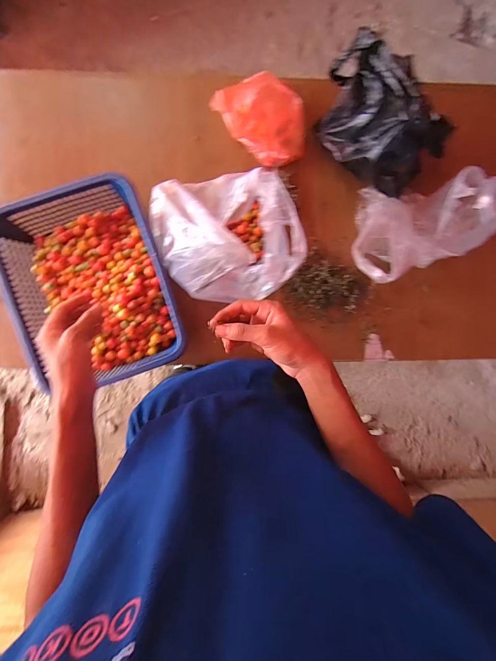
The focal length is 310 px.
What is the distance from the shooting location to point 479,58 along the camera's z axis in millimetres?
1424

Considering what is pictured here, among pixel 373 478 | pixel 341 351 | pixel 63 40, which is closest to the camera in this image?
pixel 373 478

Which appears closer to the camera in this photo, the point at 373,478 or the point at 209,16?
the point at 373,478

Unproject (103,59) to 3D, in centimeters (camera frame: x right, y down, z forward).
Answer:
(-64.9, -121.5, 139.3)

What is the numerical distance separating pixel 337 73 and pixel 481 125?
0.38 m

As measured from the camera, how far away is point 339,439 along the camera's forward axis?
1.194 ft

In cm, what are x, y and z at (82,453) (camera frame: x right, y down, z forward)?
(-19.4, 14.4, 36.5)

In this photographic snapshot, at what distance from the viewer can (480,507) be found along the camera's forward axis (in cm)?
116.9

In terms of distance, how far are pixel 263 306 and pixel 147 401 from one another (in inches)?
8.60

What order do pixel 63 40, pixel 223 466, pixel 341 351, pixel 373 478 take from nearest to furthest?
pixel 223 466 → pixel 373 478 → pixel 341 351 → pixel 63 40

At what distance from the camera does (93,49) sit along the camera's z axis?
1.38m

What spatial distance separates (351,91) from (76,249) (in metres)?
0.59

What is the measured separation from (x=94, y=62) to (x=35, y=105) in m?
1.07

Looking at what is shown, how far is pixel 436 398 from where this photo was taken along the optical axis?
4.881 feet

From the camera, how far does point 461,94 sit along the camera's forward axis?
0.69 m

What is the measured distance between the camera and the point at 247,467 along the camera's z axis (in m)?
0.27

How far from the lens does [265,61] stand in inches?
60.38

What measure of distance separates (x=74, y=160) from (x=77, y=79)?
0.506 feet

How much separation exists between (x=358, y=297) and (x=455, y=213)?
0.718ft

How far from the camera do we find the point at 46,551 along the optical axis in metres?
0.31

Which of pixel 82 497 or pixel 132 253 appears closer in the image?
pixel 82 497

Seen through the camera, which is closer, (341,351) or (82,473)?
(82,473)

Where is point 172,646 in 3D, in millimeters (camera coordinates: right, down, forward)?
(-34, 144, 142)
